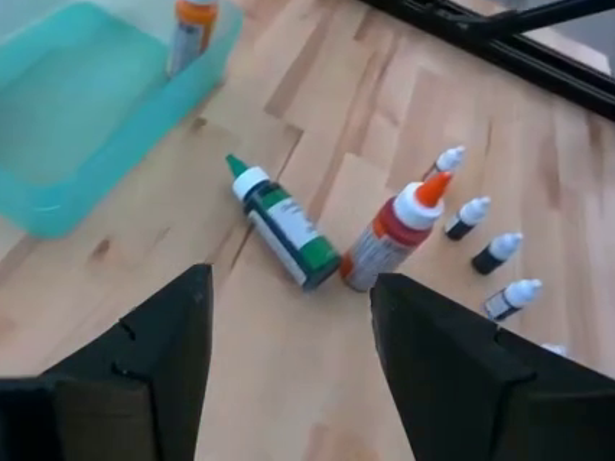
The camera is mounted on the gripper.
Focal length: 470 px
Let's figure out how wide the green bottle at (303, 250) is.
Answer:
3.3 centimetres.
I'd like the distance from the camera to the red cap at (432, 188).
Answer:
27.3 centimetres.
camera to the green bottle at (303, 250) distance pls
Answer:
31.7 centimetres.
